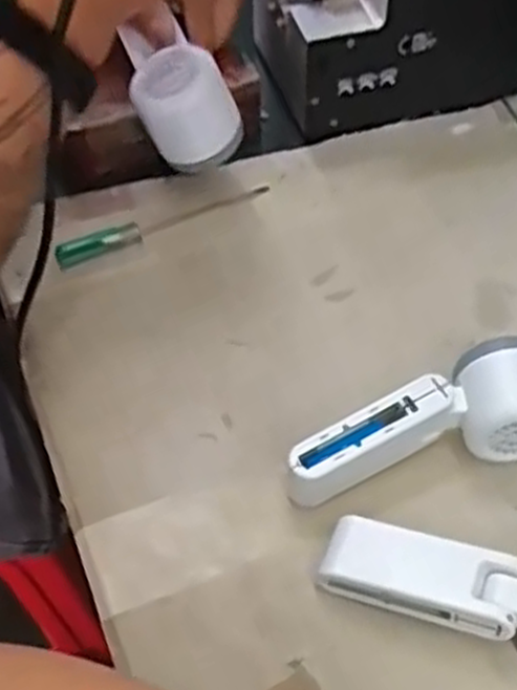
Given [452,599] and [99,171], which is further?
[99,171]

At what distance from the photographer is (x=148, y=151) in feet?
1.962

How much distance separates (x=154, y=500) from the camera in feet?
1.487

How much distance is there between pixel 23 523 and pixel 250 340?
0.272 metres

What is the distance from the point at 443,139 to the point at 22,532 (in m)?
0.443

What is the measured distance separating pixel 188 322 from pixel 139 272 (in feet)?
0.167

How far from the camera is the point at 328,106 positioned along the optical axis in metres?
0.612

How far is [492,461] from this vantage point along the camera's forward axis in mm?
467

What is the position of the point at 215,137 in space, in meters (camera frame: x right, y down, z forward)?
(-0.024, -0.124, 0.549)

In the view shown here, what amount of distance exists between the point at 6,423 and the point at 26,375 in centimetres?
13.8

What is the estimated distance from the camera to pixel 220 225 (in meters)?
0.580

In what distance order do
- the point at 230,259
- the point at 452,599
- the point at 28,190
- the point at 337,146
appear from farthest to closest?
the point at 337,146
the point at 230,259
the point at 28,190
the point at 452,599

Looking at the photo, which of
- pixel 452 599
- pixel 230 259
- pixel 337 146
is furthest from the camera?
pixel 337 146

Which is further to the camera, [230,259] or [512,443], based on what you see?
[230,259]

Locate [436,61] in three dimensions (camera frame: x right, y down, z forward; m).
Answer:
(0.126, -0.193, 0.606)

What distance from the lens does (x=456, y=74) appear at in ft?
2.034

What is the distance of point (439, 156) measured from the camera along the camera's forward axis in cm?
62.4

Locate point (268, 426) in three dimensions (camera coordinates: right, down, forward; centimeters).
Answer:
(0.6, 4.8, 48.0)

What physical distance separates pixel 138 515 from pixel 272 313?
16.0 cm

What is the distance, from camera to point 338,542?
1.365ft

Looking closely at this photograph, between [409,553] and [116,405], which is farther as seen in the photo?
[116,405]

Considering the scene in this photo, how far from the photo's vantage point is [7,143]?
437 mm

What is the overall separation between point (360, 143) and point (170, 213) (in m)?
0.155
